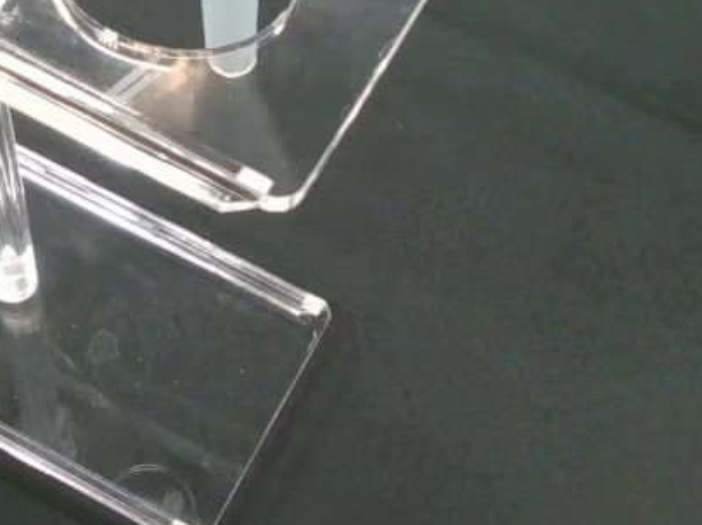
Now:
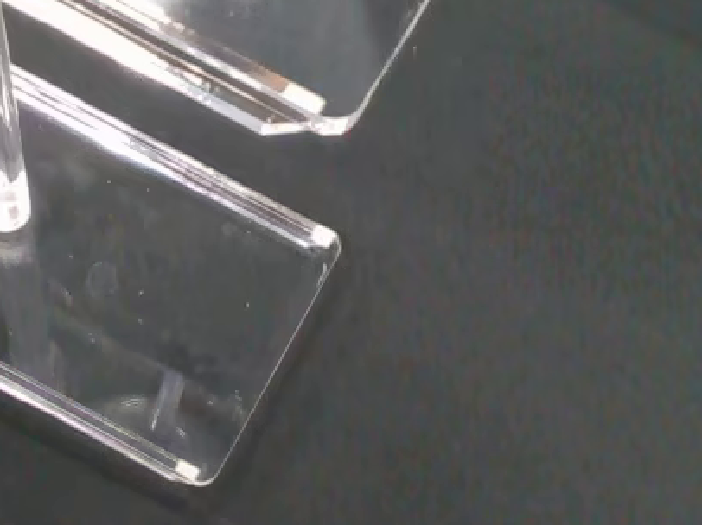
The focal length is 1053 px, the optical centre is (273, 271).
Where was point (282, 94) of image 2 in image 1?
[236, 176]
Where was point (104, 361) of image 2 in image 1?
[105, 424]
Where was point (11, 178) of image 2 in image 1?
[18, 253]
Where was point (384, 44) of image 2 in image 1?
[327, 133]
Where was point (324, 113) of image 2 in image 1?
[271, 192]
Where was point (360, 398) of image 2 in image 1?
[349, 458]
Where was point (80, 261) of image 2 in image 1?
[84, 330]
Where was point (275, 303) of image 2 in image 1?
[269, 368]
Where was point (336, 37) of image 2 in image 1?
[285, 126]
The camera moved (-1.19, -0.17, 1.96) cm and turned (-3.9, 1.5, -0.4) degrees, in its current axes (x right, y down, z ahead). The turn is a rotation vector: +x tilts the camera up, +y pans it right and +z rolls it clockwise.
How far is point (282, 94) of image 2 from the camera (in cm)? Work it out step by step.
In image 1: (236, 176)
Lens distortion: small
With the camera's turn undone = (236, 176) rotated by (3.9, -1.5, 0.4) degrees = (209, 103)
Disparity in x = 209 - 282 = -73 px
Pixels from centre = 209 - 273 = -64 px
Depth = (focal length * move right - pixels from centre * move ahead) / disparity = (1053 * (-1.19) - (-64) * 1.96) / (-73) = (-1253.07 - (-125.44)) / (-73) = -1127.63 / (-73) = 15.4 cm
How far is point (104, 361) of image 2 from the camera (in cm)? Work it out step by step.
In image 1: (105, 424)
Lens distortion: small
With the camera's turn undone = (105, 424) rotated by (3.9, -1.5, 0.4) degrees = (77, 351)
Disparity in x = 77 - 104 = -27 px
Pixels from centre = 77 - 273 = -196 px
Depth = (focal length * move right - pixels from centre * move ahead) / disparity = (1053 * (-1.19) - (-196) * 1.96) / (-27) = (-1253.07 - (-384.16)) / (-27) = -868.91 / (-27) = 32.2 cm
